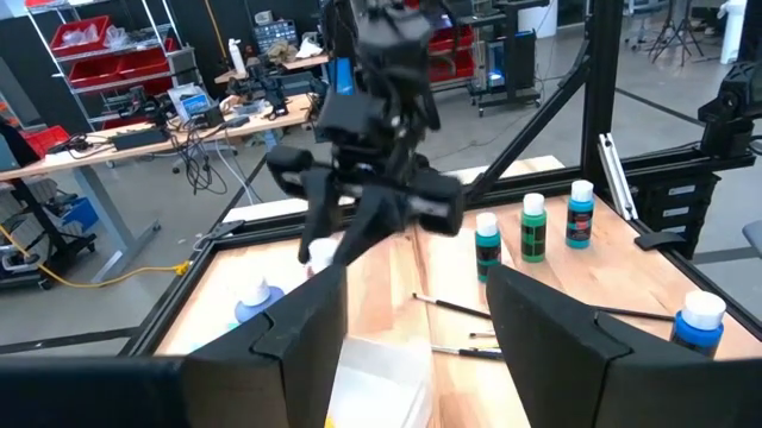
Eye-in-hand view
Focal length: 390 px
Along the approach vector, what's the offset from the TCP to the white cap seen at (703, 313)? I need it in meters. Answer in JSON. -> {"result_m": 0.179}
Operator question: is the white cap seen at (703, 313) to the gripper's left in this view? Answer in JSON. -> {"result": false}
